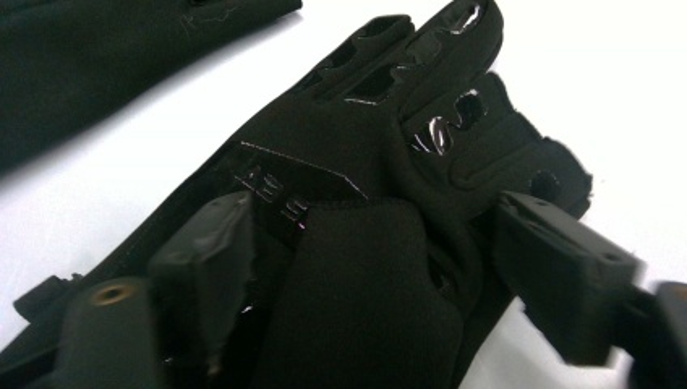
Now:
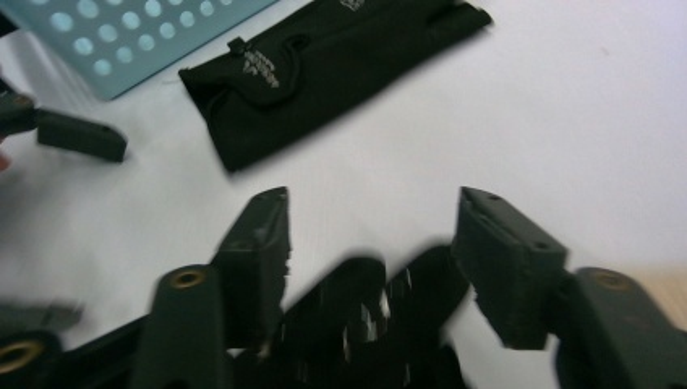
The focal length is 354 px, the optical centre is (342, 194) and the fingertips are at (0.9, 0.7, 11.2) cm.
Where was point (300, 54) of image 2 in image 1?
out of view
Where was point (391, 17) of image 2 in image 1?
out of view
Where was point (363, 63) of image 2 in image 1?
[73, 67]
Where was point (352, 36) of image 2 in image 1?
[58, 16]
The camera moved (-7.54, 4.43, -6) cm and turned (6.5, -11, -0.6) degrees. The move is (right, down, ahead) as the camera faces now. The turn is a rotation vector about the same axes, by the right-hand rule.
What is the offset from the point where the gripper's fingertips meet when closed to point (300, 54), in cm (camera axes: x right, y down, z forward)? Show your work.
Same point in image 1: out of view, so can't triangulate
Depth ≈ 20.3 cm
Right of the camera = (x − centre x) × depth ÷ focal length = (300 − 342) × 20.3 ÷ 354 = -2.4 cm
Down from the camera = (y − centre y) × depth ÷ focal length = (54 − 194) × 20.3 ÷ 354 = -8.0 cm
Offset = (right, down, depth) − fingertips = (-2.4, -8.0, 20.3) − (0.9, 0.7, 11.2) = (-3.3, -8.7, 9.1) cm
Would the fingertips close on that exact spot? no
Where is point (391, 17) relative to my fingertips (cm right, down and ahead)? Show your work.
Same point in image 1: out of view, so can't triangulate
Depth ≈ 20.6 cm
Right of the camera = (x − centre x) × depth ÷ focal length = (391 − 342) × 20.6 ÷ 354 = 2.9 cm
Down from the camera = (y − centre y) × depth ÷ focal length = (17 − 194) × 20.6 ÷ 354 = -10.3 cm
Offset = (right, down, depth) − fingertips = (2.9, -10.3, 20.6) − (0.9, 0.7, 11.2) = (2.0, -11.0, 9.4) cm
Would the fingertips close on that exact spot? no
